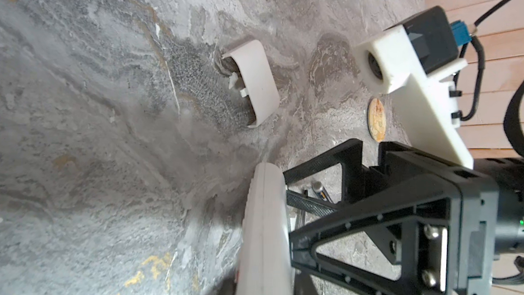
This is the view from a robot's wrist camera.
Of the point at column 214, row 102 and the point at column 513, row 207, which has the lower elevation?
point at column 214, row 102
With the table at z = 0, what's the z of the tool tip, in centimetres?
9.2
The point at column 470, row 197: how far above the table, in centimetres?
13.8
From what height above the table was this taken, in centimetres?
15.6
